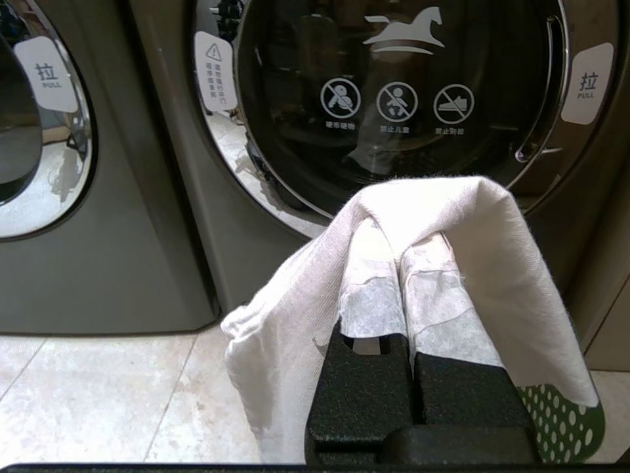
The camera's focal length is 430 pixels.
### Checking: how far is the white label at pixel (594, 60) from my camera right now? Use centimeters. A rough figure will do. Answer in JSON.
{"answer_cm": 51}

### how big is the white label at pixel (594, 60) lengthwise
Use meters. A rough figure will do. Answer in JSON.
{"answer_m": 0.09}

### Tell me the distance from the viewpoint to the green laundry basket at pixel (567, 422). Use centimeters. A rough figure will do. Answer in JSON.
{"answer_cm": 57}

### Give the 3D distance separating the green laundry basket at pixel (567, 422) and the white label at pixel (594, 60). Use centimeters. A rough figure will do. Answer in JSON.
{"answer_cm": 47}

